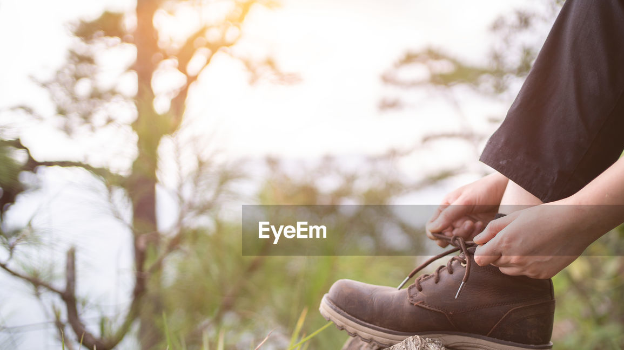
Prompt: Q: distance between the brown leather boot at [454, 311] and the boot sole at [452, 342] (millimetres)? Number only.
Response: 44

